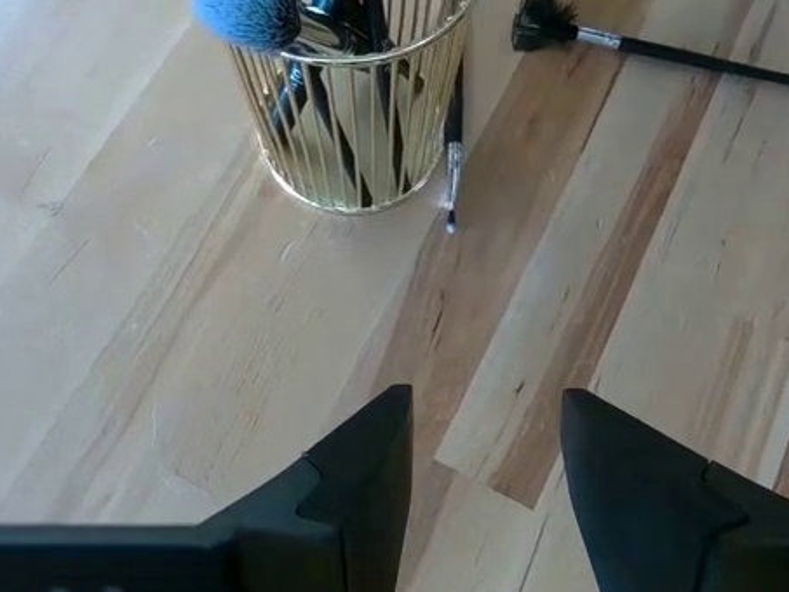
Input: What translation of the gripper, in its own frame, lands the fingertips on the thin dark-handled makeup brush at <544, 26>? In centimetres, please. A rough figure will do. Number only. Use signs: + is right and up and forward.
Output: +3, +9, +19
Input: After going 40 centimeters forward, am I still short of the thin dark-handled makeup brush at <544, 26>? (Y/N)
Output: N
